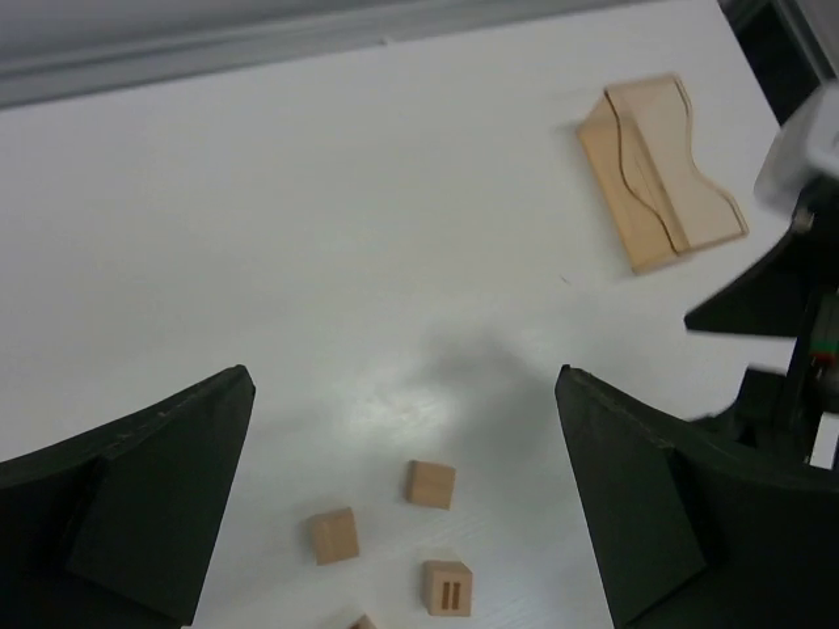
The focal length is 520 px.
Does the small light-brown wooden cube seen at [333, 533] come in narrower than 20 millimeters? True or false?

false

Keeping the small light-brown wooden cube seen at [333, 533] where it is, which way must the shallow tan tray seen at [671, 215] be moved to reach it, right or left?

left

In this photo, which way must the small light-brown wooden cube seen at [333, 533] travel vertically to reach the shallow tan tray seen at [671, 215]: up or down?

up

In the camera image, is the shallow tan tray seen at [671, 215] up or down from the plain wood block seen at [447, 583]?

up

